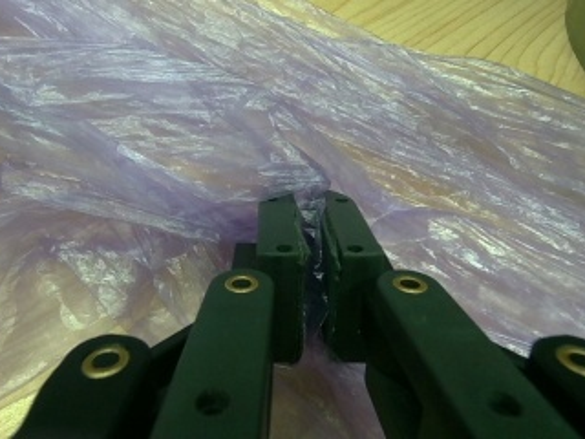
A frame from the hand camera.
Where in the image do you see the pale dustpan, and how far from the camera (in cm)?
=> not in frame
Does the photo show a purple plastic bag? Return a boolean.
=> true
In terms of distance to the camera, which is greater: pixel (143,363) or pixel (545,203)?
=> pixel (545,203)
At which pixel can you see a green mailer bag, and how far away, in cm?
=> no green mailer bag in view
